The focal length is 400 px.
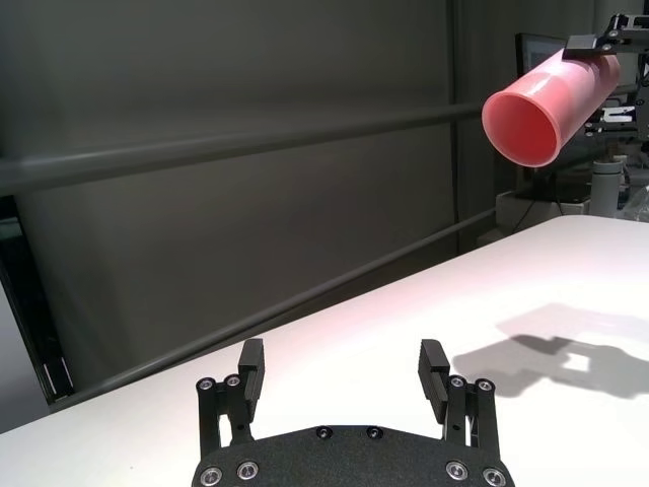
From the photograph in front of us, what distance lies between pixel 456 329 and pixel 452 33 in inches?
50.04

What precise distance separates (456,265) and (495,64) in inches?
50.51

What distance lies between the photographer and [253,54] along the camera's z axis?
925mm

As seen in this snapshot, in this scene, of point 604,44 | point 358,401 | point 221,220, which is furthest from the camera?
point 221,220

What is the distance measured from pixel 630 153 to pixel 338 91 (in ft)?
3.955

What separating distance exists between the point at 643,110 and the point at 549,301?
265mm

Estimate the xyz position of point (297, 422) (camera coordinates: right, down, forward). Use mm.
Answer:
(-21, 156, 344)

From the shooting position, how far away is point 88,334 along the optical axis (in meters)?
0.790

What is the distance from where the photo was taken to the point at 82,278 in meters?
0.765

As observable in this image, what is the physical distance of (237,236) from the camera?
38.02 inches

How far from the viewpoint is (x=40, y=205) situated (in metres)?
0.714

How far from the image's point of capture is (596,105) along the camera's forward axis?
0.304 metres

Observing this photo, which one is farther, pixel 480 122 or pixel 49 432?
pixel 480 122

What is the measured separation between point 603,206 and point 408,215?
1.833 ft

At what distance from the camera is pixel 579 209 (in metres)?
1.124

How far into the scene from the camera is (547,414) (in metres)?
0.320

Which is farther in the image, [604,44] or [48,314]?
[48,314]

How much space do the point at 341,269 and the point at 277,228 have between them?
10.88 inches

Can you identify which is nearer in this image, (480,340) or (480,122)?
(480,340)

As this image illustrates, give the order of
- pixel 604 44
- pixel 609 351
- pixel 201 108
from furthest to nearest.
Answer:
pixel 201 108, pixel 609 351, pixel 604 44

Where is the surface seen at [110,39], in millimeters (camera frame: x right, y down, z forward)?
(-397, -383, 739)

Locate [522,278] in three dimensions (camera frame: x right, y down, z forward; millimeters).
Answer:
(291, 52, 571)

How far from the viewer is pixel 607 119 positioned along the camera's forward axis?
32.6 cm
